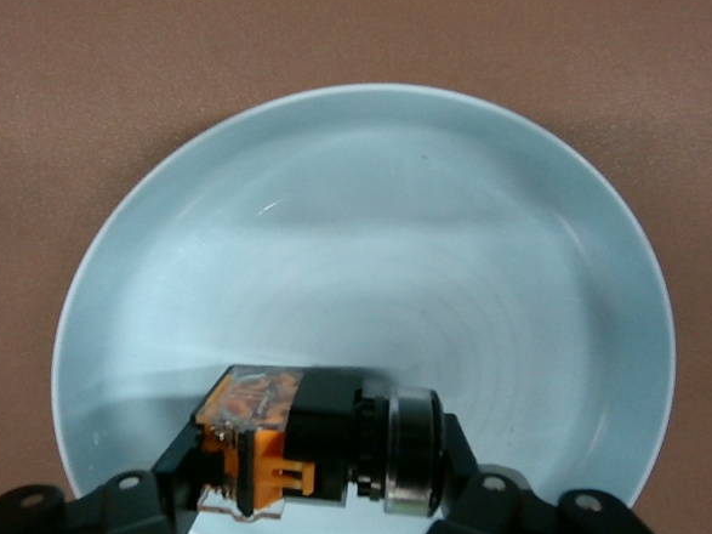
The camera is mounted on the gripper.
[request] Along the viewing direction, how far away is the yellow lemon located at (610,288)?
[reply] I can't find the yellow lemon in this picture.
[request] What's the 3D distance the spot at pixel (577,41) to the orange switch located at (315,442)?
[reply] 14.0 cm.
